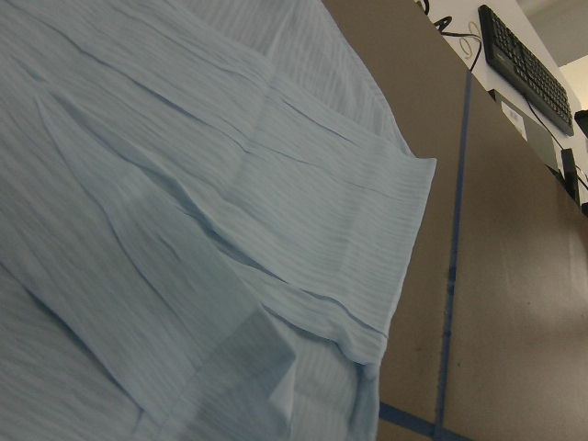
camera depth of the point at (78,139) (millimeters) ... 185
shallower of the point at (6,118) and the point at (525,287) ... point at (6,118)
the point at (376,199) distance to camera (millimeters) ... 313
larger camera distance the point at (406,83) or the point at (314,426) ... point at (406,83)
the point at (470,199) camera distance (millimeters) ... 430
